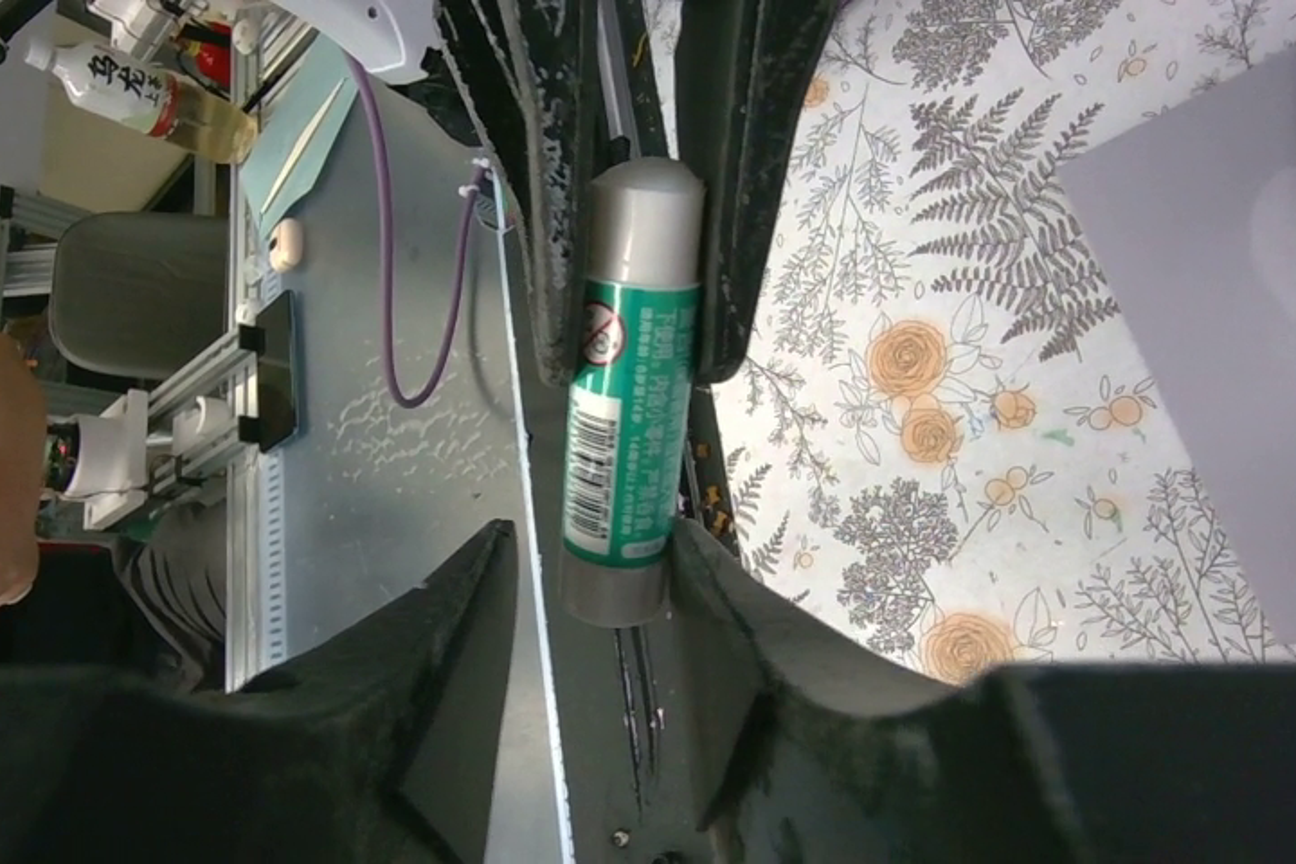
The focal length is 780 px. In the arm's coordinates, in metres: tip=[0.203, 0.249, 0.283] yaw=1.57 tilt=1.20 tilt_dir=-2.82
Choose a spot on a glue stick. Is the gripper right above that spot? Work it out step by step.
Glue stick: pixel (629, 400)
Going straight down, the gripper lands at: (984, 574)
Gap right in the image ≈ 0.028 m (as if seen from straight overhead; perspective puts the point's pixel left of the landing spot)
Gap up in the image ≈ 0.017 m
Image right, in the arm's axes = (cos(yaw), sin(yaw)) = (cos(1.57), sin(1.57)) = (0.001, 1.000)
Image up, in the arm's axes = (-sin(yaw), cos(yaw)) = (-1.000, 0.001)
Move = gap right * image right + gap up * image up = 0.028 * (0.001, 1.000) + 0.017 * (-1.000, 0.001) = (-0.017, 0.028) m
New position = tip + move = (0.203, 0.249) + (-0.017, 0.028) = (0.186, 0.277) m
Distance to move = sqrt((-0.017)^2 + 0.028^2) = 0.033 m
Lined up (within 0.02 m)? 0.033 >= 0.02, so no
